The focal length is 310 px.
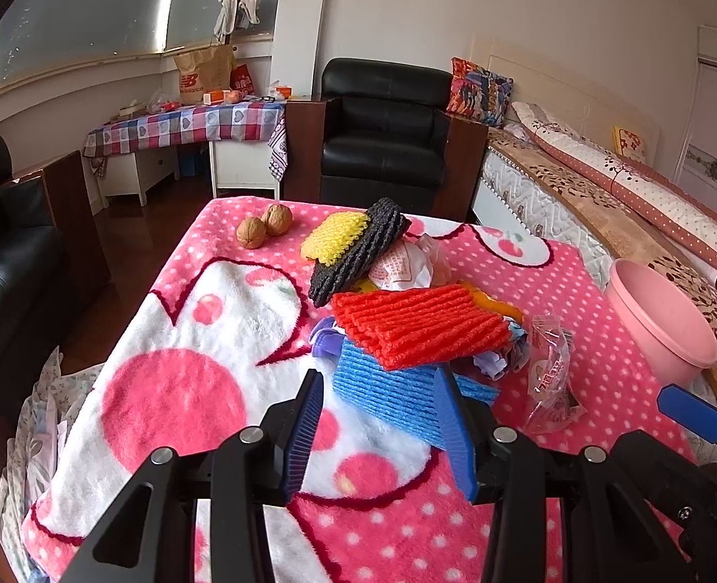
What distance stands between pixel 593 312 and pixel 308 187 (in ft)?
4.347

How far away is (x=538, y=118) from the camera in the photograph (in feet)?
4.091

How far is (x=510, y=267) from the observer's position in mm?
343

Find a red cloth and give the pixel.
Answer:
(418,321)

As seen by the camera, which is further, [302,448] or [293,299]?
[293,299]

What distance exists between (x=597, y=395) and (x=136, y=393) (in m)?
0.364

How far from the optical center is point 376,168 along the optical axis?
1.301 meters

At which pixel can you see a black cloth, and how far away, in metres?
(357, 260), 0.224 metres

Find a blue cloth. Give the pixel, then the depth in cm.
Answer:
[392, 393], 16.7 cm

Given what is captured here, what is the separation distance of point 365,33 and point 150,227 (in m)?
1.653

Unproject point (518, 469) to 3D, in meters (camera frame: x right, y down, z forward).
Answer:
(0.038, 0.044, 0.061)

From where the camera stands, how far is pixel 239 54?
59.33 inches

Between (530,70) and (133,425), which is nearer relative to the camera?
(133,425)

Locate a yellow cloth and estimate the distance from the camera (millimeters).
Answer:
(334, 237), 255 millimeters

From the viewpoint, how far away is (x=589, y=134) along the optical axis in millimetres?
1532

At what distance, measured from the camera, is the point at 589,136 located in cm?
154.1

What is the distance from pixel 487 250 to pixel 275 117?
1.240m

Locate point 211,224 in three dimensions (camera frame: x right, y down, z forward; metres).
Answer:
(-0.172, -0.077, 0.332)

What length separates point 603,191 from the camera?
0.776 m

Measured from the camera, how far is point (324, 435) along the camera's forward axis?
6.83 inches

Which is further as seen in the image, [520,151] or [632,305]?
[520,151]
